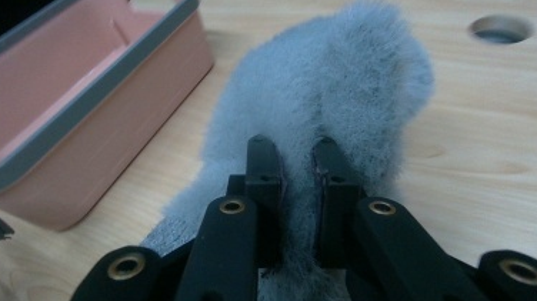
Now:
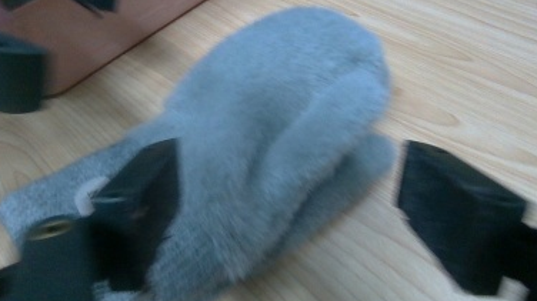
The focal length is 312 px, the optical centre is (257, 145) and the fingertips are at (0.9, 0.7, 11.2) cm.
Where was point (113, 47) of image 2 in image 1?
[118, 165]
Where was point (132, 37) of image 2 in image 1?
[133, 151]
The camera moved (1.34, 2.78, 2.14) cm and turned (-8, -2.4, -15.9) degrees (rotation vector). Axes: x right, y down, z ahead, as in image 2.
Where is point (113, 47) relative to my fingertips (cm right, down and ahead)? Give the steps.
In image 1: (118, 165)
Lens distortion: small
Without the rotation = (118, 165) rotated by (8, 2.4, 15.9) degrees = (138, 85)
Shift in y = 85 - 47 = 38 px
Pixels from centre = 85 - 145 = -60 px
Depth = (focal length × move down - pixels from centre × move ahead) / shift = (312 × 2.78 - (-60) × 2.14) / 38 = (867.36 - (-128.4)) / 38 = 995.76 / 38 = 26.2 cm
Right of the camera = (x - centre x) × depth / focal length = (113 - 257) × 26.2 / 312 = -12.1 cm
Down from the camera = (y - centre y) × depth / focal length = (47 - 145) × 26.2 / 312 = -8.2 cm
Offset = (right, down, depth) - fingertips = (-12.1, -8.2, 26.2) - (0.9, 0.7, 11.2) = (-13.0, -8.9, 15.0) cm
Would the fingertips close on that exact spot? no
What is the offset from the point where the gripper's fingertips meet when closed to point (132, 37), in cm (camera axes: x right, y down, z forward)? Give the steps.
In image 1: (133, 151)
Lens distortion: small
Without the rotation = (133, 151) rotated by (8, 2.4, 15.9) degrees = (155, 76)
Shift in y = 76 - 37 = 39 px
Pixels from centre = 76 - 145 = -69 px
Depth = (focal length × move down - pixels from centre × move ahead) / shift = (312 × 2.78 - (-69) × 2.14) / 39 = (867.36 - (-147.66)) / 39 = 1015.02 / 39 = 26.0 cm
Right of the camera ≈ -10.6 cm
Down from the camera ≈ -9.0 cm
Offset = (right, down, depth) - fingertips = (-10.6, -9.0, 26.0) - (0.9, 0.7, 11.2) = (-11.5, -9.7, 14.8) cm
Would the fingertips close on that exact spot? no
